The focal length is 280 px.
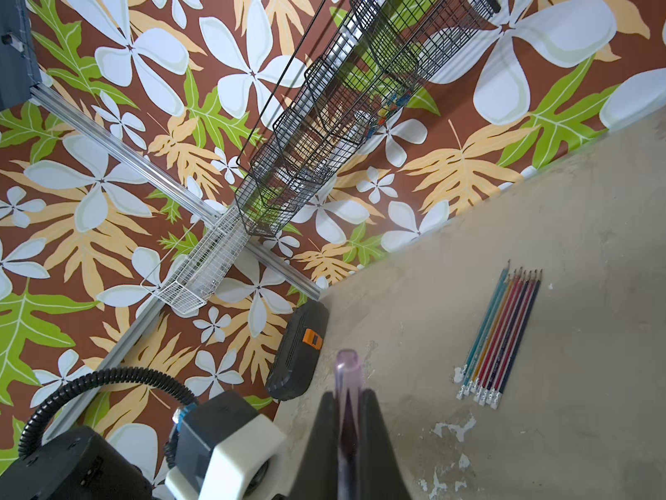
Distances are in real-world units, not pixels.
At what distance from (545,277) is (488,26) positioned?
0.352 meters

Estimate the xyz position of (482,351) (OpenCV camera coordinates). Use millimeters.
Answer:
(211, 132, 385)

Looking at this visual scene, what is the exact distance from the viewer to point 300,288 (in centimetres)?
102.4

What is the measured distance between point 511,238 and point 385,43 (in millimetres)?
364

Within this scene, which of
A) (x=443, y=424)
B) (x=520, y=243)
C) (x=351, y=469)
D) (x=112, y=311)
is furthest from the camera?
(x=112, y=311)

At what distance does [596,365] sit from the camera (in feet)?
0.913

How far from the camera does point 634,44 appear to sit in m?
0.370

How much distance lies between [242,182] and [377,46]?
456mm

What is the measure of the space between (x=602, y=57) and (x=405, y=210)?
0.402m

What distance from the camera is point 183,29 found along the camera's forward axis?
0.544 meters

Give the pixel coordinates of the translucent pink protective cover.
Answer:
[348,376]

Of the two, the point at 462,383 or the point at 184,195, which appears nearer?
the point at 462,383

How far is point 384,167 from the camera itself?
2.047ft

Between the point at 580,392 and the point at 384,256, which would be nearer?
the point at 580,392

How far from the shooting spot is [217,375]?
30.72 inches

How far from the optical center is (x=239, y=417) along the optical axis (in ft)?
0.486

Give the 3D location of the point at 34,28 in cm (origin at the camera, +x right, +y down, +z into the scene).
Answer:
(-66.0, -45.8, 64.7)

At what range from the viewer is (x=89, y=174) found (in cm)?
77.9
